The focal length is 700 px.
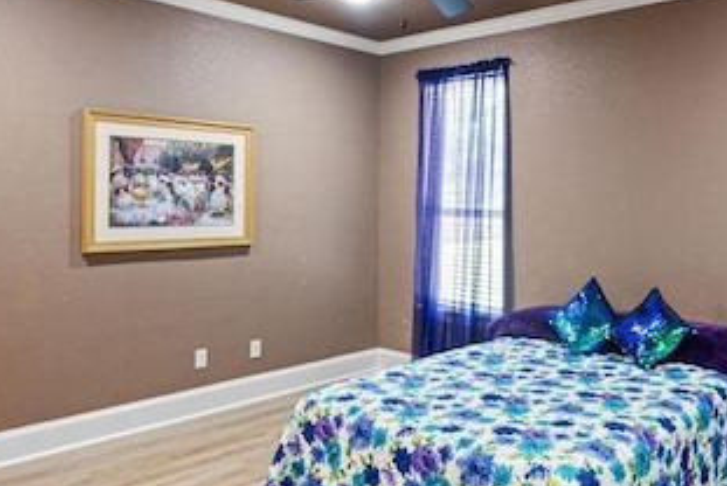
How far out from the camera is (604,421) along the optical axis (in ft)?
8.66

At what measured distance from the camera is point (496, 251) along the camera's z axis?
5.01 m

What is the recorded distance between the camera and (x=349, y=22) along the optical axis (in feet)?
17.3

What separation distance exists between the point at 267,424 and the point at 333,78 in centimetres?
264

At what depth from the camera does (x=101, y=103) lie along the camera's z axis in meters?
4.52

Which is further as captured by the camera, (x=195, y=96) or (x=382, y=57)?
(x=382, y=57)

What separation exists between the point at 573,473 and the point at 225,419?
3.09 m

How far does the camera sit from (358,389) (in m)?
3.19

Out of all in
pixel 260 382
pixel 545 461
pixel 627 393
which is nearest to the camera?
pixel 545 461

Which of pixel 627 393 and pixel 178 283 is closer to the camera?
pixel 627 393

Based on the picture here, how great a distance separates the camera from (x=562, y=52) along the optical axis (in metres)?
4.61

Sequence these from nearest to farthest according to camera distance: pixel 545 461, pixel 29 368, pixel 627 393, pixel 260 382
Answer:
pixel 545 461, pixel 627 393, pixel 29 368, pixel 260 382

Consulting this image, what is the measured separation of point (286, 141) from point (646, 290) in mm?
2795

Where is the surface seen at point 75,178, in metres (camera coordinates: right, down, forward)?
(-1.61, -0.37, 4.46)

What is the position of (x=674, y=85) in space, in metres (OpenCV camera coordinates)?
(1.88, -0.96, 3.99)

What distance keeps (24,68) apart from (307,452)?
106 inches

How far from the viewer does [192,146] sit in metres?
4.86

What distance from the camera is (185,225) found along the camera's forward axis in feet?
15.9

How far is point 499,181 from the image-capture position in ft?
16.4

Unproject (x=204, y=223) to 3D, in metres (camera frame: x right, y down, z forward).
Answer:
(-1.01, -0.13, 4.94)

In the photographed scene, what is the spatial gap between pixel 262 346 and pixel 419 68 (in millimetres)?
2435

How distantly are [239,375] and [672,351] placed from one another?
3.00 meters

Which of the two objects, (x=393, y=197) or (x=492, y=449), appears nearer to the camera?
(x=492, y=449)
